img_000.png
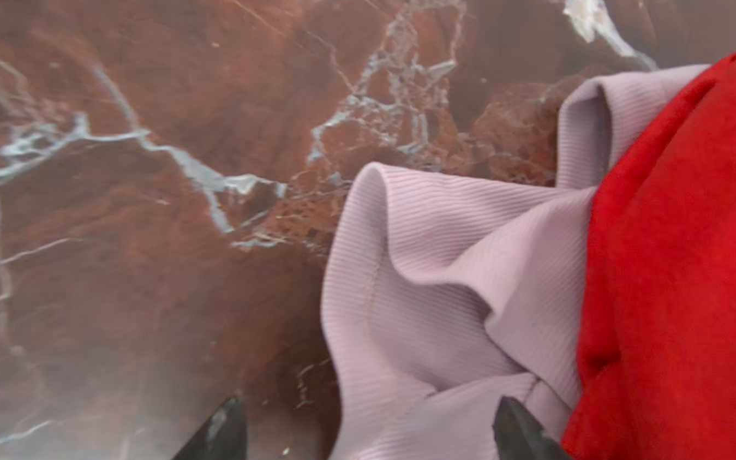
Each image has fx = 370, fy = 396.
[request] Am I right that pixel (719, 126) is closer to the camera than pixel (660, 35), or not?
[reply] yes
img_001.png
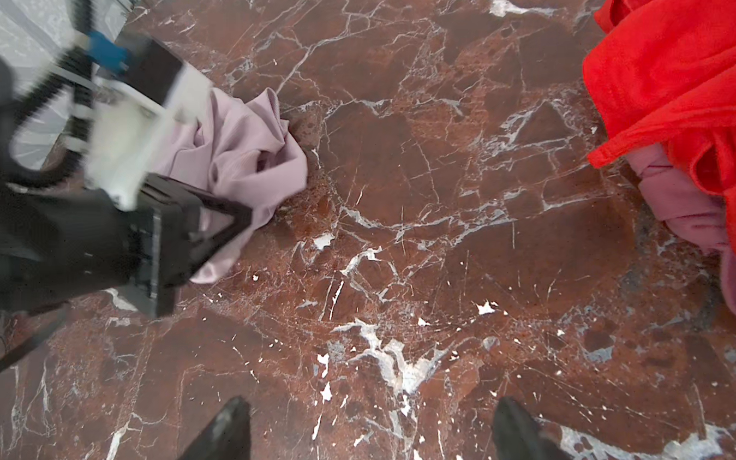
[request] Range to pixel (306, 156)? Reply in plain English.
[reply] Looks like 15.0 in.
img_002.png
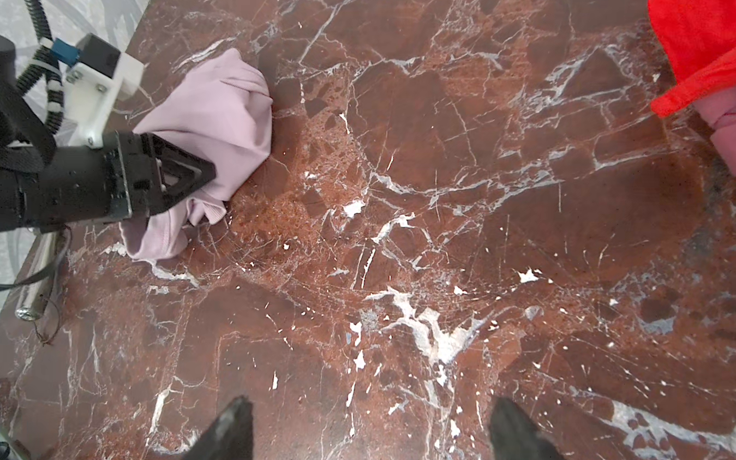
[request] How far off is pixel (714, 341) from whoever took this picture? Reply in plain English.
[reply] I'd say 8.5 in.
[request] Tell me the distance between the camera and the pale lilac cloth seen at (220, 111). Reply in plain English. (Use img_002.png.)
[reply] Looks like 14.7 in.
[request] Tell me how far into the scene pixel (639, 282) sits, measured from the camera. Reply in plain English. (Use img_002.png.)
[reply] The camera is 9.4 in from pixel (639, 282).
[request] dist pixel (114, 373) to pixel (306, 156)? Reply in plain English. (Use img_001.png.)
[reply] It comes to 11.4 in.
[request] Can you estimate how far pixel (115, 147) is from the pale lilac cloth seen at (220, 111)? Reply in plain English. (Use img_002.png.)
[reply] I get 4.4 in.
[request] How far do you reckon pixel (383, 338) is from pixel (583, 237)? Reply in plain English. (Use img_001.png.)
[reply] I get 6.7 in.
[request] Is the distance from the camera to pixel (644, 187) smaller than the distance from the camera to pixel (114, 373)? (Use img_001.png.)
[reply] yes
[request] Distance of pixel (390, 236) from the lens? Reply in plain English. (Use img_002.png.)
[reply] It's about 12.6 in away.
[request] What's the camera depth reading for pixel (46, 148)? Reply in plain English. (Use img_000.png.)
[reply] Estimated at 4.1 in.
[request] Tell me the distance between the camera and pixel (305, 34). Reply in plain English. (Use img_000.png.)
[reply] Roughly 4.8 in.
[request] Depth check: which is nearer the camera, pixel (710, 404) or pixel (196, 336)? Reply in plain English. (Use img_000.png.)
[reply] The nearer one is pixel (710, 404).
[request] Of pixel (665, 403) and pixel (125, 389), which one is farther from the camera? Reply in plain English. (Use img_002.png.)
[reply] That's pixel (125, 389).
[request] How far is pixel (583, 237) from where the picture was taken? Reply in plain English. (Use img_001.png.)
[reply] Depth: 11.0 in.
